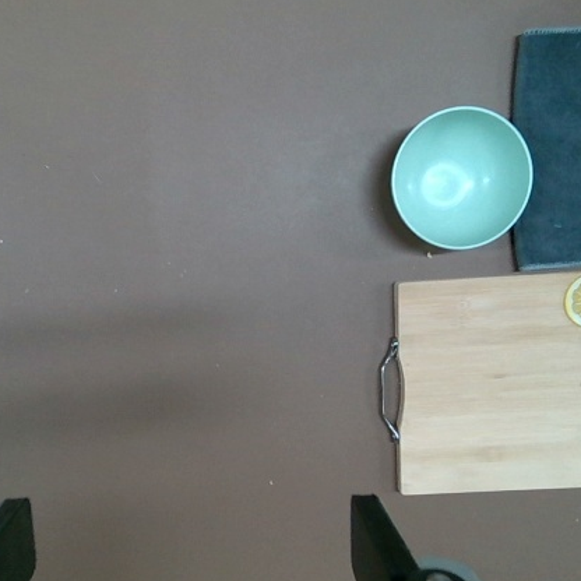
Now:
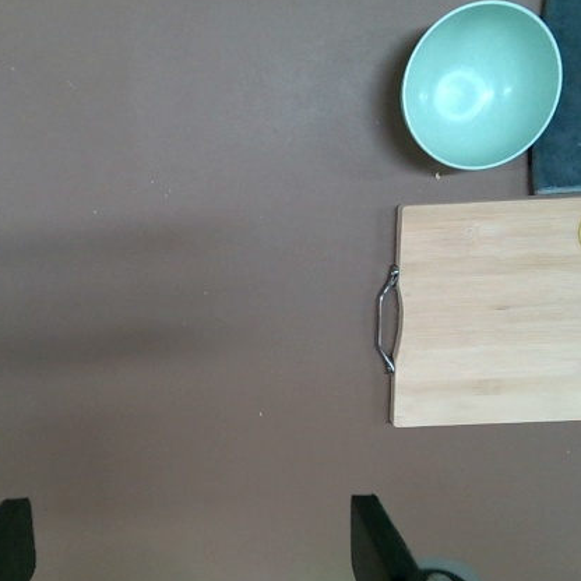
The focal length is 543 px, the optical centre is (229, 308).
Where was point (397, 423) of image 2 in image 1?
[404, 491]
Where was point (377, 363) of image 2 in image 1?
[382, 432]
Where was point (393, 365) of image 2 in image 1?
[397, 433]
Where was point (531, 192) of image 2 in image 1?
[516, 268]
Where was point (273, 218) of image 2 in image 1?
[279, 295]
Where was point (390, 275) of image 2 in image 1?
[390, 347]
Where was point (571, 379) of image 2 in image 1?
[572, 445]
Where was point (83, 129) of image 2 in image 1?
[107, 217]
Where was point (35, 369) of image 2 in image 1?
[55, 439]
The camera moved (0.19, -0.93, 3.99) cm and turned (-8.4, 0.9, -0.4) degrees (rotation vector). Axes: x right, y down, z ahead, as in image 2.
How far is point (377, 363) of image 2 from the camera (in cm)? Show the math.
In image 1: (382, 432)
Lens distortion: small
With the camera's turn undone = (382, 432) rotated by (8.4, -0.9, 0.4) degrees = (369, 351)
Disparity in y = 351 - 363 = -12 px
Pixels from centre = 351 - 308 = 43 px
Depth = (focal length * move down - pixels from centre * move ahead) / disparity = (543 * (-0.93) - 43 * 3.99) / (-12) = (-504.99 - 171.57) / (-12) = -676.56 / (-12) = 56.4 cm
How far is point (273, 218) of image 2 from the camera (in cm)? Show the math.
In image 1: (279, 295)
Lens distortion: small
With the camera's turn undone = (279, 295) rotated by (8.4, -0.9, 0.4) degrees = (271, 215)
Disparity in y = 215 - 218 = -3 px, too small to triangulate
Estimated depth: about 53.5 cm
